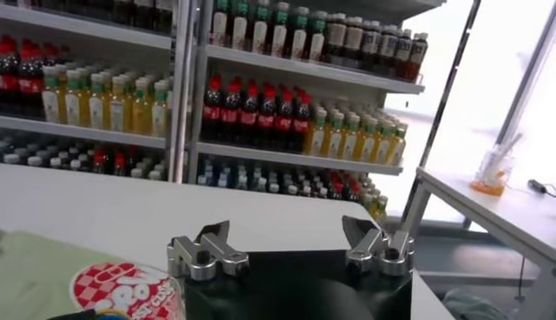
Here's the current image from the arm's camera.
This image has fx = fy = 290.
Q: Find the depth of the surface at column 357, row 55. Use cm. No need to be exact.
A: 114 cm
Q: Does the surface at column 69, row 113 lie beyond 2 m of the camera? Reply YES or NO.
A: NO
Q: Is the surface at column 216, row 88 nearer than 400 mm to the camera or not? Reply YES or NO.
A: NO
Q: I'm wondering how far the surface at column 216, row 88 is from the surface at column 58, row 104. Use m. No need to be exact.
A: 0.55 m
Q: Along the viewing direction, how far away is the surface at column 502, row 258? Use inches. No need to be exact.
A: 83 in
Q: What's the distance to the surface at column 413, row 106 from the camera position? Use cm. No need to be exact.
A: 173 cm
